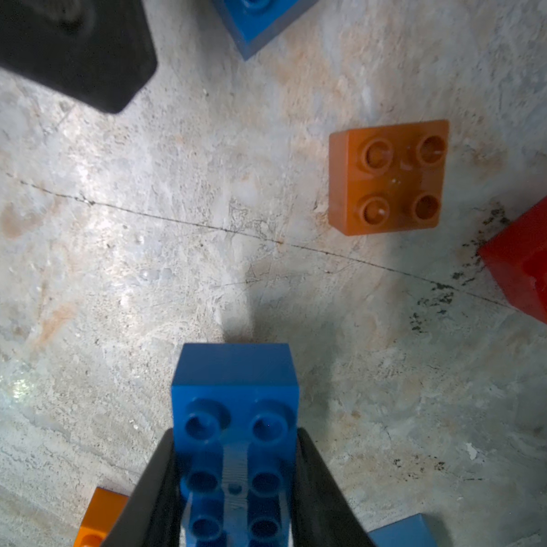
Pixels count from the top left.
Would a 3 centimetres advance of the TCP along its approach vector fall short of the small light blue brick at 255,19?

Yep

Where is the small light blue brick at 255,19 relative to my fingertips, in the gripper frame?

Right by 0.7 centimetres, up by 10.8 centimetres, forward by 4.5 centimetres

